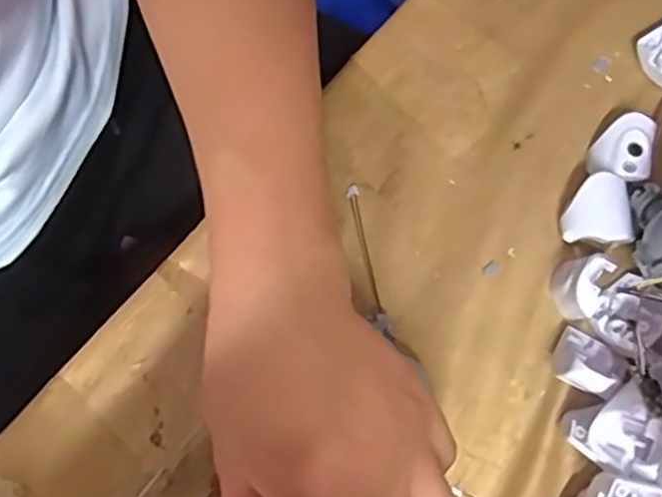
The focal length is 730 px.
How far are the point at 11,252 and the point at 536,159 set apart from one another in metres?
0.277

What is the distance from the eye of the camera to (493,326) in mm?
323

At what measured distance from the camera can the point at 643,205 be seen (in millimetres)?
316

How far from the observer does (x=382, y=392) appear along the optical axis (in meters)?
0.243

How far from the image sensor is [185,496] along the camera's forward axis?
0.957ft

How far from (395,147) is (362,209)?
0.114ft

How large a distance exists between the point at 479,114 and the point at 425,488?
0.588 feet

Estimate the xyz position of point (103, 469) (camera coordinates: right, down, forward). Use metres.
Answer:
(-0.097, 0.094, 0.321)

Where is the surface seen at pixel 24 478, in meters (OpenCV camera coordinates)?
(-0.130, 0.097, 0.321)

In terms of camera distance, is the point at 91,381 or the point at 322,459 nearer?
the point at 322,459

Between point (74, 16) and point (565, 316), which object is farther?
point (74, 16)

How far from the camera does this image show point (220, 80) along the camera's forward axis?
26.8 centimetres

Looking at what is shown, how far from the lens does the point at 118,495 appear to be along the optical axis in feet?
1.046

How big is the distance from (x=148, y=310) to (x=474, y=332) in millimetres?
147

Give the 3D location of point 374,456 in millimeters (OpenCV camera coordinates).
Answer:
(14, 66, 233)

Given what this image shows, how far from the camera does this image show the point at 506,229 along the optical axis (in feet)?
1.081

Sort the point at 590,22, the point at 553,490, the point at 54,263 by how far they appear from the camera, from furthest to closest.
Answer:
the point at 54,263
the point at 590,22
the point at 553,490

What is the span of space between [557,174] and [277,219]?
15.1cm

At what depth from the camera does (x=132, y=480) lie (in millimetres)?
320

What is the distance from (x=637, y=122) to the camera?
1.068 ft

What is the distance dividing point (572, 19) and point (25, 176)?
0.937 ft

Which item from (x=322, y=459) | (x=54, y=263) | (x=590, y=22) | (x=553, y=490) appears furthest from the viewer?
(x=54, y=263)

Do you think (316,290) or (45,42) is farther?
(45,42)
